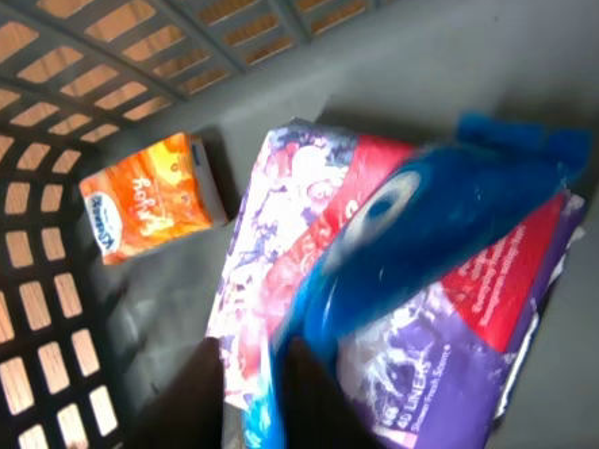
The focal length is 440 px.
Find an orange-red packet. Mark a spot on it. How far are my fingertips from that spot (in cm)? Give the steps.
Where the fingertips would meet: at (245, 362), depth ≈ 9.5 cm
Orange-red packet: at (152, 198), depth ≈ 23.3 cm
Ahead = object depth − fingertip depth = 23.3 − 9.5 = 13.8 cm
Right of the fingertips ≈ -5.1 cm
Down from the fingertips ≈ -3.8 cm
Straight-line distance = √(ahead² + right² + down²) = √(13.8² + (-5.1)² + (-3.8)²) = 15.2 cm
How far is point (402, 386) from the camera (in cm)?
16.6
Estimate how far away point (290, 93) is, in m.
0.237
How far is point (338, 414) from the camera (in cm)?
6.2
